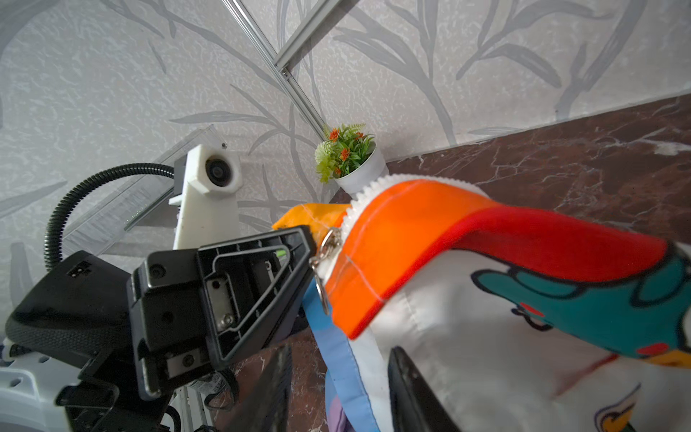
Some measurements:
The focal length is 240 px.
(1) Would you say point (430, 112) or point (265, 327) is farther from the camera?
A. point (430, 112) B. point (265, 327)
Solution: A. point (430, 112)
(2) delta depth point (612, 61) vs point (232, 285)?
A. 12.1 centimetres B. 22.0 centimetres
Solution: B. 22.0 centimetres
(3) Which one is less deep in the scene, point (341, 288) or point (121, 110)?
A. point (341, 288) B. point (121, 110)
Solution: A. point (341, 288)
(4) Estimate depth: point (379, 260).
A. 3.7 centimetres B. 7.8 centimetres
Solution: B. 7.8 centimetres
